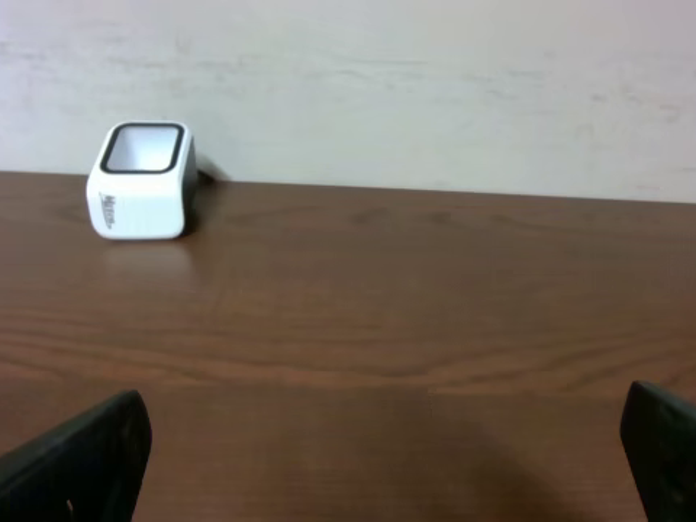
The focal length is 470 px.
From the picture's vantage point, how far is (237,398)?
315 millimetres

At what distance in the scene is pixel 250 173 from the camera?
1.998 feet

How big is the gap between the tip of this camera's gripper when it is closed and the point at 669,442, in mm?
52

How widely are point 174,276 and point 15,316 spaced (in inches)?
4.75

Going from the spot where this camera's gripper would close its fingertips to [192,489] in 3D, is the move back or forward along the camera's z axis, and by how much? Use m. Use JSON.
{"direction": "forward", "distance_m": 0.165}

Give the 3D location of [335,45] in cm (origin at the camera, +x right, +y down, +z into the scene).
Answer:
(-1.3, -23.9, 52.2)

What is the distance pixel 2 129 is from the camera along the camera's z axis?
592 mm

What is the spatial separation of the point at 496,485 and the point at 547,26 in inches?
18.73

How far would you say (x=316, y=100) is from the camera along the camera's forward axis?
55.5 centimetres

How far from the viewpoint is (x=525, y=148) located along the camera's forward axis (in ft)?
1.896

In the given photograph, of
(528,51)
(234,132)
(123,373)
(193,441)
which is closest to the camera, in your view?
(193,441)

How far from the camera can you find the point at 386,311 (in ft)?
1.303

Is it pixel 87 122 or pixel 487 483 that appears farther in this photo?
pixel 87 122

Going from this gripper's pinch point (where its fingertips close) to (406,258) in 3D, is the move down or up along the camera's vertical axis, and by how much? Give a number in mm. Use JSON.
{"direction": "up", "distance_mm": 37}

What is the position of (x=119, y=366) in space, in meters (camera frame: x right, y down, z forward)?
(-0.159, 0.073, 0.338)

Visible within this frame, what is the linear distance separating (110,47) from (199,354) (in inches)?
15.23

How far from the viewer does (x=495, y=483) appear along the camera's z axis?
261 millimetres

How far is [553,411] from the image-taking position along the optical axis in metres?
0.306

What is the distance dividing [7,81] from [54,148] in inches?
3.26

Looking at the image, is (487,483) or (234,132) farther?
(234,132)

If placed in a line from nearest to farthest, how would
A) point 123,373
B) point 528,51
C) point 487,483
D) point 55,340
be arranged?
point 487,483 → point 123,373 → point 55,340 → point 528,51

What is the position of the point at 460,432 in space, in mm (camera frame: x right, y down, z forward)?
(71, 108, 291)

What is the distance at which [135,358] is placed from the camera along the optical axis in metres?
0.345

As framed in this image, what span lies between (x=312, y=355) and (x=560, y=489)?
0.182 meters

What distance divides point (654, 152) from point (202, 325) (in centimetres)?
57.6

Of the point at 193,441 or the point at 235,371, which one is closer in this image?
the point at 193,441

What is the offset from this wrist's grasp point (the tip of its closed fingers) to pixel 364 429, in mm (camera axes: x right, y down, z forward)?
(5, 71, 199)
